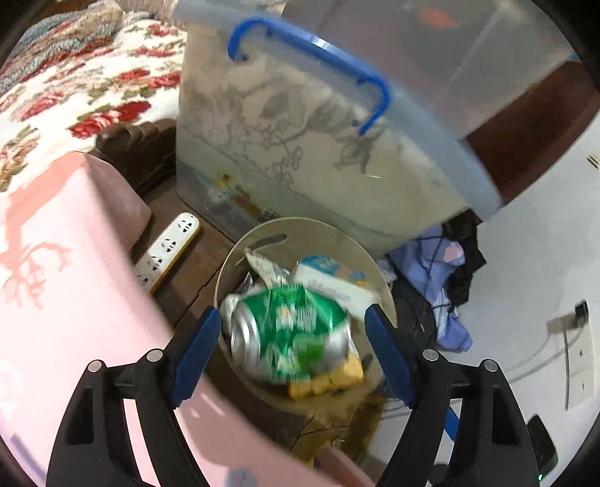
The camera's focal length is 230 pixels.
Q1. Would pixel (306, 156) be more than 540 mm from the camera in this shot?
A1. nope

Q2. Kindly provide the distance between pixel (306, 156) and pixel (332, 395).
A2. That's roughly 252 mm.

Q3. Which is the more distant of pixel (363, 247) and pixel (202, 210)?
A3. That would be pixel (202, 210).

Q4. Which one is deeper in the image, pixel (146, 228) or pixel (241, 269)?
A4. Pixel (146, 228) lies farther out.

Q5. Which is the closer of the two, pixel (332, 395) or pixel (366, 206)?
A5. I'd say pixel (332, 395).

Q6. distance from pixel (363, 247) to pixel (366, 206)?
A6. 73 mm

